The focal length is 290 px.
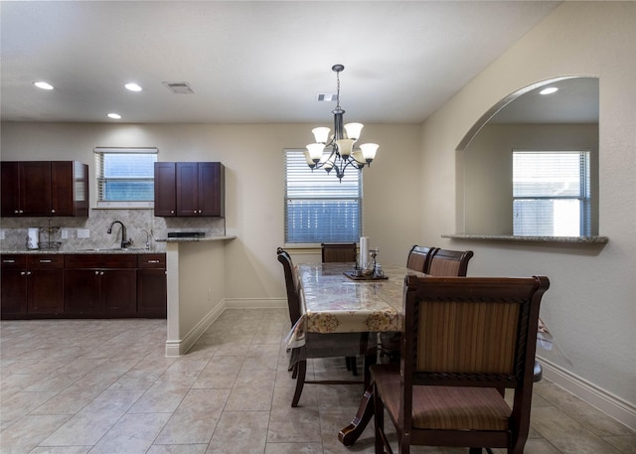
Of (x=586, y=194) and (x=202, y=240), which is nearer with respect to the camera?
(x=202, y=240)

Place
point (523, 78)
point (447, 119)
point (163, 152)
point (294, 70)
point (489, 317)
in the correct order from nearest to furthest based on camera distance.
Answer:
point (489, 317) → point (523, 78) → point (294, 70) → point (447, 119) → point (163, 152)

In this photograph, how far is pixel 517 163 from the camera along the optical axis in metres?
4.30

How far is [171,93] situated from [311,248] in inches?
104

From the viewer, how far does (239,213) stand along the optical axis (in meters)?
4.27

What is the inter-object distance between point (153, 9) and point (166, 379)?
107 inches

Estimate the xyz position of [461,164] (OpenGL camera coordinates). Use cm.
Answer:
(172, 75, -344)

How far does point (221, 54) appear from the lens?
255 centimetres

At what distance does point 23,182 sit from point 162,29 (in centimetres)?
333

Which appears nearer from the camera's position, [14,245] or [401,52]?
[401,52]

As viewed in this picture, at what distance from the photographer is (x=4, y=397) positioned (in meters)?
1.97

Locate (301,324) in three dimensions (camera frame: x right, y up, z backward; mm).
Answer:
(-71, -421, -1243)

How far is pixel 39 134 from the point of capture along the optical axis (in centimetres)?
414

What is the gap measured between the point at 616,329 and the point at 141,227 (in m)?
5.08

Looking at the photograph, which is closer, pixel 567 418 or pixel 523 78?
pixel 567 418

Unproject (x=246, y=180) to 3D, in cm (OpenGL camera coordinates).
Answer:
(-106, 69, -427)

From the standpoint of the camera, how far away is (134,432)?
163cm

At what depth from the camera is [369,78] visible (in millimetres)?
2980

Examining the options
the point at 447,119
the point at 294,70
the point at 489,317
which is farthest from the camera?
the point at 447,119

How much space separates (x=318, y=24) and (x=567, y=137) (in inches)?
169

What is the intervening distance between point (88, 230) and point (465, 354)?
5037mm

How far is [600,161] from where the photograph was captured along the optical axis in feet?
5.94

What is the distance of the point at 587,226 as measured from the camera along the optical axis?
4.23 meters
